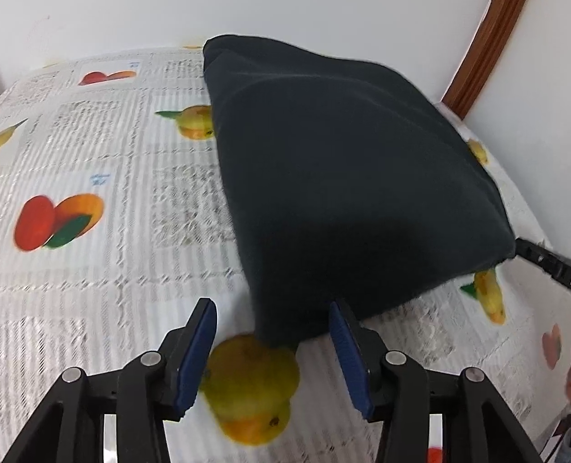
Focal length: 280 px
[request] What is the distance between the camera and the spot at <141, 349> (inches)?
[reply] It's roughly 5.2 inches from the lens.
[request] Distance between the spot at <194, 440> and the spot at <497, 149> please
[inches]
[reply] Roughly 30.2 inches in a straight line.
[request] If I'm looking through this camera, how far away is the spot at <347, 431> (inches)?
[reply] About 5.2 inches from the camera.
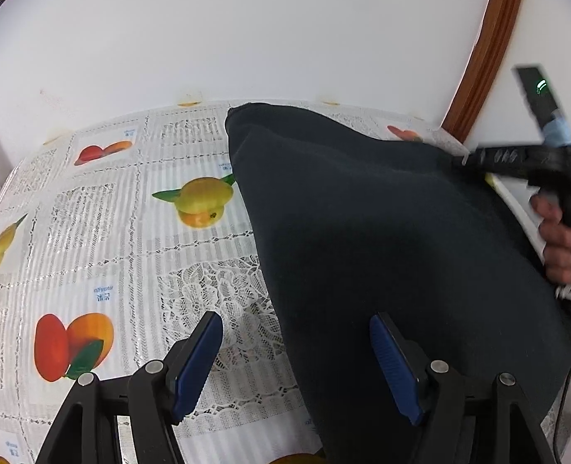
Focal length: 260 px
[request] What is the distance between the camera and the spot at <199, 254> (inches)?
[reply] It's roughly 7.4 inches from the lens.
[request] Distance between the spot at <117, 162> and the spot at <298, 62> please
[inches]
[reply] Roughly 12.6 inches in a straight line.
[request] If I'm looking through this camera, how far away is the spot at <298, 62> (inches)?
[reply] About 14.4 inches from the camera.
